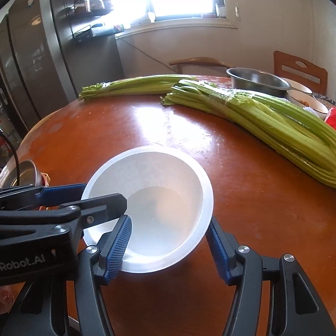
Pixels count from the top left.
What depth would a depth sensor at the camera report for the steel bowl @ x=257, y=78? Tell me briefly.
About 32.0 centimeters.
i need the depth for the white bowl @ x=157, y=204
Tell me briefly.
That's 15.0 centimeters.
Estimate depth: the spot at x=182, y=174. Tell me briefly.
The spot at x=182, y=174 sits about 14.1 centimeters away.
